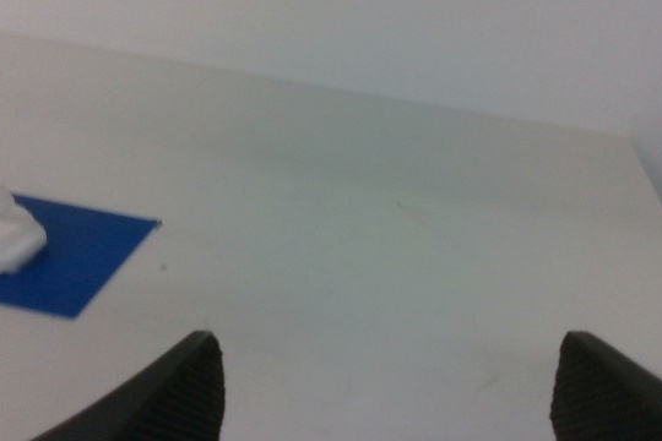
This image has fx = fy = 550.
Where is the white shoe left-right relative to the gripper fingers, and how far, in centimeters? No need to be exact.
22 centimeters to the left
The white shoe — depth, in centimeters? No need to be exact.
approx. 34 centimeters
